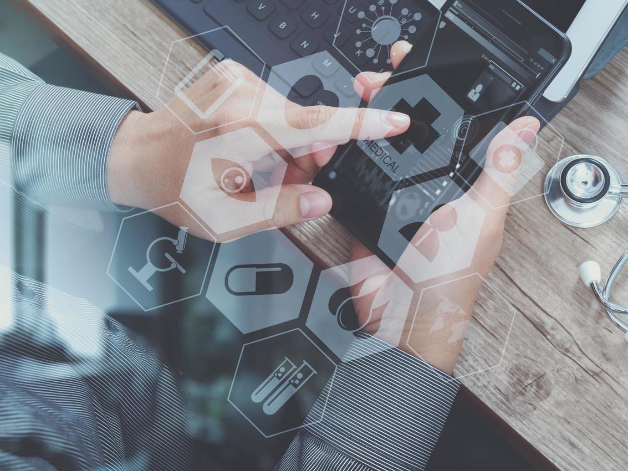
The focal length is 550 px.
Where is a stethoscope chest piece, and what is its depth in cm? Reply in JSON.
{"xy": [582, 190], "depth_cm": 31.8}
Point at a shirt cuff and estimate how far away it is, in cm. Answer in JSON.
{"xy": [384, 409], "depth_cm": 32.1}
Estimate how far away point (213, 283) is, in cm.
41.1
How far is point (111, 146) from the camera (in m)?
0.332
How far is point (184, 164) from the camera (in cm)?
32.0
